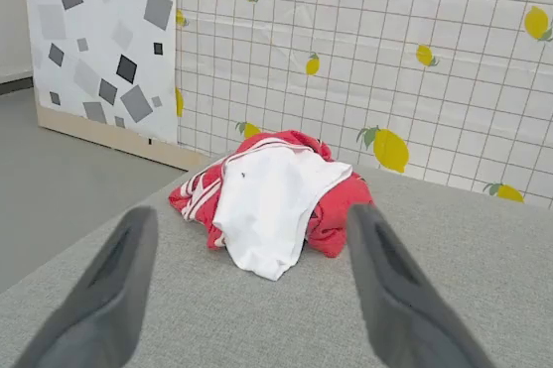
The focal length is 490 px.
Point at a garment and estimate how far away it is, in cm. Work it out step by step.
Pixel: (275, 198)
Endpoints: (224, 173), (307, 224)
Size in pixels = √((307 − 224)² + (224 − 173)²) = 97 px
Physical size ≈ 7.8 cm
Distance from the camera = focal length × physical size / size in pixels = 490 × 7.8 / 97 = 39.4 cm
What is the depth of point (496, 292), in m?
0.359
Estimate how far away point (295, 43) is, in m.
1.084
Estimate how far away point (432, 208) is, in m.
0.477
